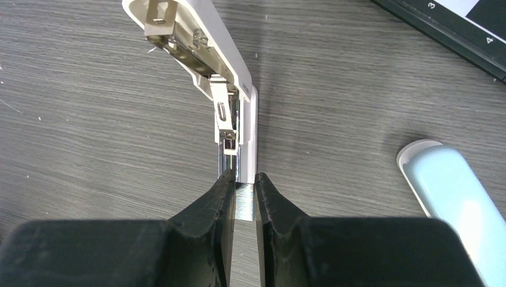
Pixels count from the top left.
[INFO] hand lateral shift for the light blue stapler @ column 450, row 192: 4.5 in to the right.
